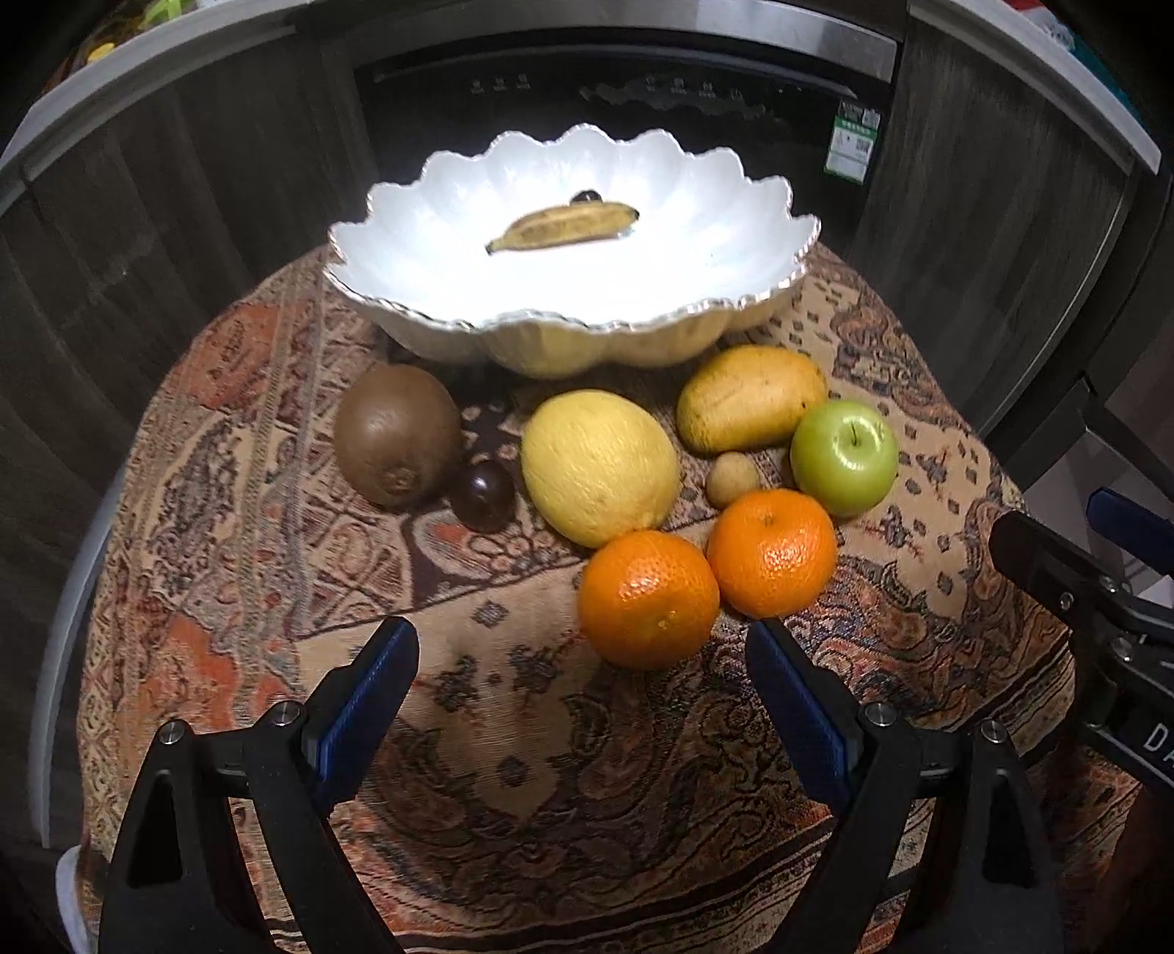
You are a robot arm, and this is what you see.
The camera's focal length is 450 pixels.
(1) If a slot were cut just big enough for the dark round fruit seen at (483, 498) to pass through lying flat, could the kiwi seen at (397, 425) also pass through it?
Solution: no
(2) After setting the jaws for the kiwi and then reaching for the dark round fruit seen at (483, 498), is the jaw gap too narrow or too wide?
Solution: too wide
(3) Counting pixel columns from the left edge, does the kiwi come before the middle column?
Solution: yes
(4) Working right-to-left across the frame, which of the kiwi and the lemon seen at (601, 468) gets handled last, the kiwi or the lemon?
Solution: the kiwi
